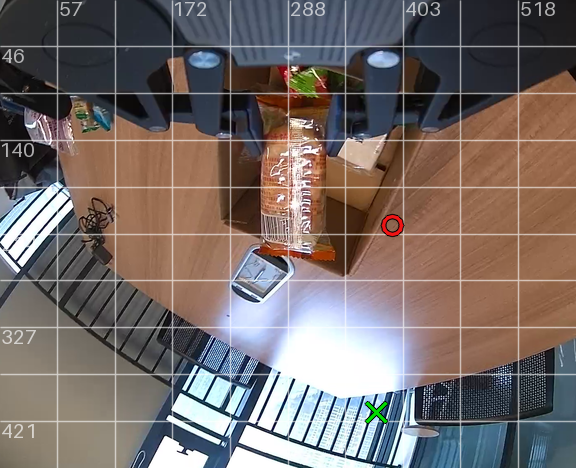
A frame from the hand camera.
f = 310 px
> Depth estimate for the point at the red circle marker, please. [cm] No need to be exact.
38 centimeters
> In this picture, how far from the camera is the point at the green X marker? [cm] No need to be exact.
197 centimeters
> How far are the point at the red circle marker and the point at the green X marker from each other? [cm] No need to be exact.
217 centimeters
